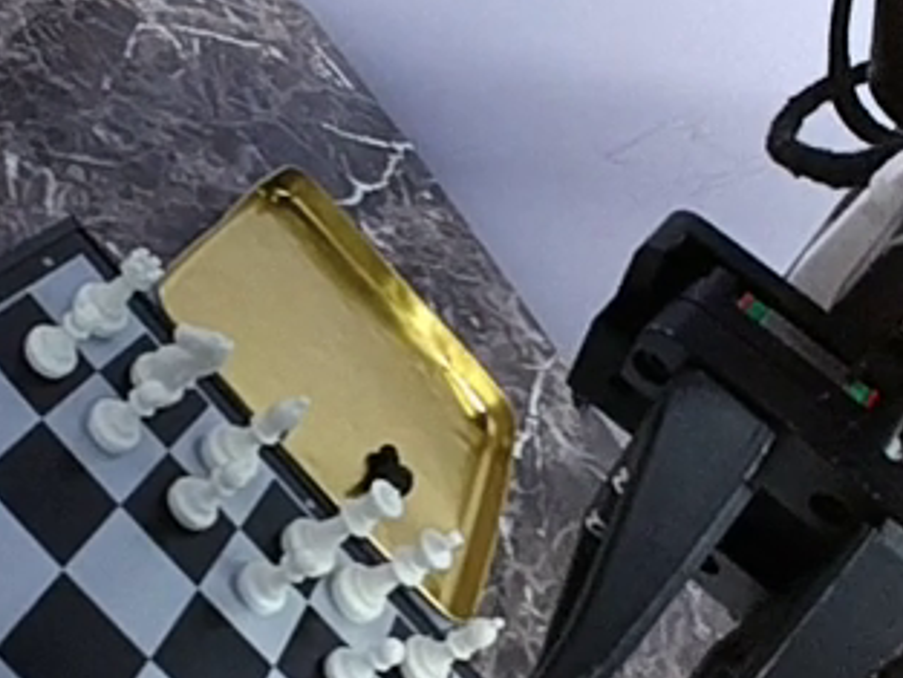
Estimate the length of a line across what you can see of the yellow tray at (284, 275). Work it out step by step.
Physical span ≈ 18.1 cm
Opposite edges: (218, 223), (498, 535)
Span in pixels = sqrt((498 - 218)^2 + (535 - 223)^2) = 419 px
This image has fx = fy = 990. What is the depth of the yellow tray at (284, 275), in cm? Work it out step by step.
Depth = focal length * physical span / span in pixels = 990 * 18.1 / 419 = 42.8 cm
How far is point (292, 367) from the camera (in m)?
0.393
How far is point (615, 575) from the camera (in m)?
0.153
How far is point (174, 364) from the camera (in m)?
0.289
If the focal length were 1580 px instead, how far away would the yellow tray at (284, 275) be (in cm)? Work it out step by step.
Depth = focal length * physical span / span in pixels = 1580 * 18.1 / 419 = 68.3 cm
